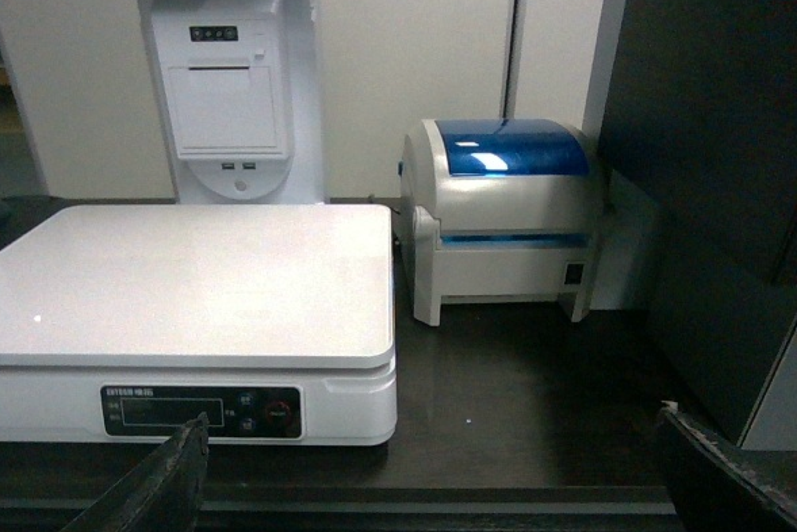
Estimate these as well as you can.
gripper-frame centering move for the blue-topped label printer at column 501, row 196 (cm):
right by 10, then down by 9
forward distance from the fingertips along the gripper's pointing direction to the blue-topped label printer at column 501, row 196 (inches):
15
